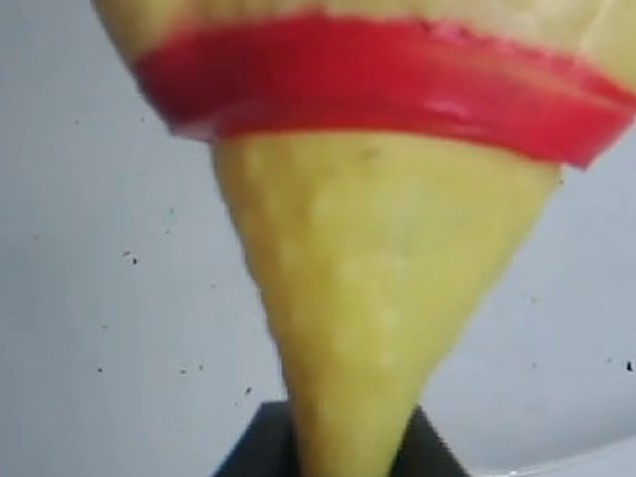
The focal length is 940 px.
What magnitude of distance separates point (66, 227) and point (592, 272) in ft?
0.62

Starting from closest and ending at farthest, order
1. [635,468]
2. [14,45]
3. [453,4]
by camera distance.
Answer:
[453,4] < [635,468] < [14,45]

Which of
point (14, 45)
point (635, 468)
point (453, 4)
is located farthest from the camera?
point (14, 45)

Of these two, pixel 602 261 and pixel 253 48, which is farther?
pixel 602 261

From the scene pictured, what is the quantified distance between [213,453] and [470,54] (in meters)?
0.25

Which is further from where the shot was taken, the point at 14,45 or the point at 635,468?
the point at 14,45

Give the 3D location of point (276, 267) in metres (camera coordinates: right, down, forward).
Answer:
(-0.004, 0.003, 0.097)

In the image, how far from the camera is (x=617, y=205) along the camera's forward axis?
0.34m

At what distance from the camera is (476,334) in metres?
0.32

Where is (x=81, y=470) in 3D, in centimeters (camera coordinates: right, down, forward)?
(-7.8, 7.7, 31.2)

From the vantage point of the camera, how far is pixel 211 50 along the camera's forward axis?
9.3 cm

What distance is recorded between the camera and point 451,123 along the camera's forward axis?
0.298 ft

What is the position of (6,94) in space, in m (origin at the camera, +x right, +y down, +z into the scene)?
(-0.118, -0.055, 0.363)

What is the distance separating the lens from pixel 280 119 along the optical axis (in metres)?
0.09

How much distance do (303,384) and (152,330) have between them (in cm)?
23.7

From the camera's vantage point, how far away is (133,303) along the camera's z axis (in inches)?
13.07

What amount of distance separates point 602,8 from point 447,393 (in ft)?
0.78

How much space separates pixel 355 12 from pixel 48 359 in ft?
0.86

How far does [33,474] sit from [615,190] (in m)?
0.22

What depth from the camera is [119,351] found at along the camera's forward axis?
0.33 meters

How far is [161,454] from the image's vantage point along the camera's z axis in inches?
12.33

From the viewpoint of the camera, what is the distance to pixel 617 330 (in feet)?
1.06

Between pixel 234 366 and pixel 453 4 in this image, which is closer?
pixel 453 4
